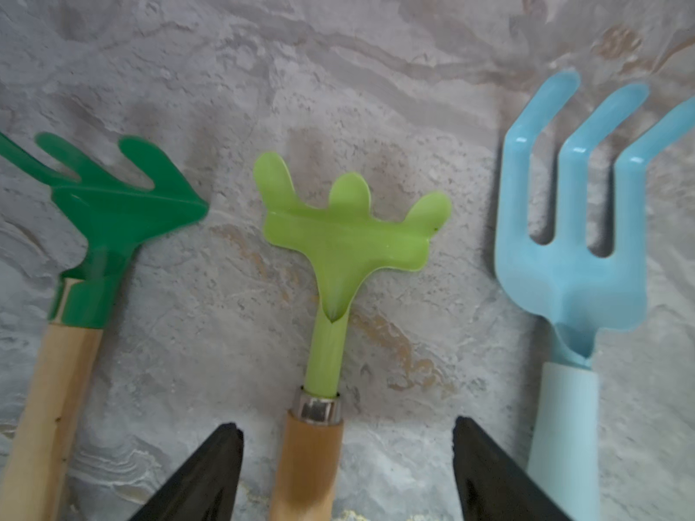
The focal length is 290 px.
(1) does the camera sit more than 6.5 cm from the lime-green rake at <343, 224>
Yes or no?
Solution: Yes.
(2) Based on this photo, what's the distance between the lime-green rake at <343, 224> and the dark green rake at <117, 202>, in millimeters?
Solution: 96 mm.
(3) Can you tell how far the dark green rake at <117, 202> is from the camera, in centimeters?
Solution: 12.3 cm.
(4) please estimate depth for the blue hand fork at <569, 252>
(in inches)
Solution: 4.9 in.
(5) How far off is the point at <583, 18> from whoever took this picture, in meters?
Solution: 0.148 m.
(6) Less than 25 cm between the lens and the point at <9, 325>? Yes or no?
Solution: Yes.
